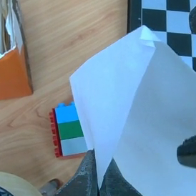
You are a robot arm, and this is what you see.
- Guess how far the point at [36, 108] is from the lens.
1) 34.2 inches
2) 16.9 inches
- 2
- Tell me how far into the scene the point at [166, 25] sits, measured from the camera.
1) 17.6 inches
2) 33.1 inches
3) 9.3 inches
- 1
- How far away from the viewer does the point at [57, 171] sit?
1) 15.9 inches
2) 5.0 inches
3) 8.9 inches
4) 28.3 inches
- 1
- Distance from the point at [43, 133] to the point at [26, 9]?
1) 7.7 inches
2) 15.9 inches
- 1
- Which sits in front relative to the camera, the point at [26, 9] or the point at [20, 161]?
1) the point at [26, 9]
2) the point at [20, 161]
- 2
